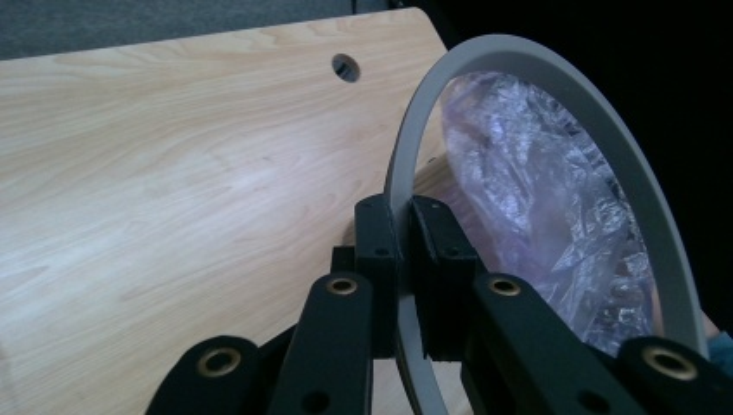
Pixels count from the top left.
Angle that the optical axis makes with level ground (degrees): 54 deg
